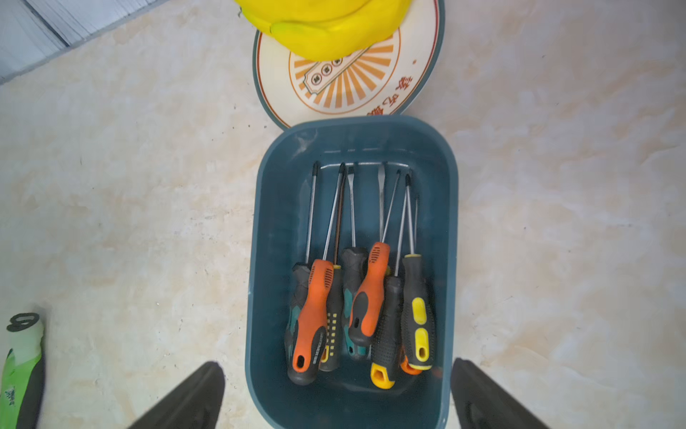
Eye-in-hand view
TCP advance needed to reach the screwdrivers	10 centimetres.
the screwdrivers left/right of gripper	Right.
